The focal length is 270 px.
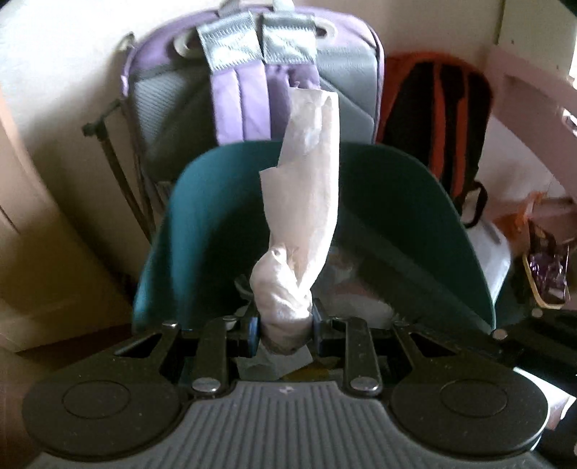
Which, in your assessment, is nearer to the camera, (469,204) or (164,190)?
(164,190)

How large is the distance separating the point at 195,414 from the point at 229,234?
269 mm

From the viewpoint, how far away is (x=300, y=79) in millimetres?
229

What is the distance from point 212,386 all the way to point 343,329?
0.055 m

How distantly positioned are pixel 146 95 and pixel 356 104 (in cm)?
23.0

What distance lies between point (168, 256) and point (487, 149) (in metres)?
0.803

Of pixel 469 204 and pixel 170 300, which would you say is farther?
pixel 469 204

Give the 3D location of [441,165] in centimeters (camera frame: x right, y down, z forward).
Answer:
(30.0, -14.2, 44.1)

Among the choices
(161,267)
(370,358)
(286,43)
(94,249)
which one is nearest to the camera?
(370,358)

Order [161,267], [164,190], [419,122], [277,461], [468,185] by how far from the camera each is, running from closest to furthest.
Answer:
[277,461] < [161,267] < [164,190] < [419,122] < [468,185]

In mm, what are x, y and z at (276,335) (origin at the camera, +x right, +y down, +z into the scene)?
(-4, 43, 115)

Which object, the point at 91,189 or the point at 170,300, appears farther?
the point at 91,189

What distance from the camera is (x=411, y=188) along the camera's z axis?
0.777 ft

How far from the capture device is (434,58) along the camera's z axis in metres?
0.332

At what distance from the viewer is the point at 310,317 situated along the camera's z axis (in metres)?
0.117

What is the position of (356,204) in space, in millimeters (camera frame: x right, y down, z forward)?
(82, -39, 298)

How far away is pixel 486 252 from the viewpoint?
2.031 feet

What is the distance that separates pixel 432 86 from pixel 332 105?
1.294ft

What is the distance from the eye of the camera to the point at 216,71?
0.668 feet

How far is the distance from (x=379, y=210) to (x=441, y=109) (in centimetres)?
29.1

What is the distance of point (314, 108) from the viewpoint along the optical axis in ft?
0.395

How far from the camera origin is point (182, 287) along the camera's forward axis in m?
0.204

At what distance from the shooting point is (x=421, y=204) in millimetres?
227
